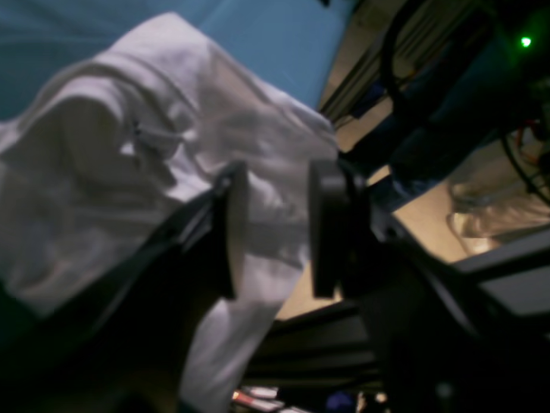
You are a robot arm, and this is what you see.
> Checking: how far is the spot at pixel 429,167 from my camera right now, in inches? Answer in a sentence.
Relative to the camera, the spot at pixel 429,167 sits at a depth of 37.8 inches.
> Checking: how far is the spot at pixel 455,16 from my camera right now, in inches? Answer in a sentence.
Relative to the camera, the spot at pixel 455,16 sits at a depth of 29.2 inches.
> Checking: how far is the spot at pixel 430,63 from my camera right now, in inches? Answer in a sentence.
Relative to the camera, the spot at pixel 430,63 sits at a depth of 32.6 inches.
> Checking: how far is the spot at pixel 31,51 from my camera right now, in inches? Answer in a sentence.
Relative to the camera, the spot at pixel 31,51 sits at a depth of 10.7 inches.
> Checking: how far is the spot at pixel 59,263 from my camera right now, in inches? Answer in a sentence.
Relative to the camera, the spot at pixel 59,263 sits at a depth of 7.9 inches.
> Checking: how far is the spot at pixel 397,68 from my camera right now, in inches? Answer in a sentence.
Relative to the camera, the spot at pixel 397,68 sits at a depth of 33.7 inches.
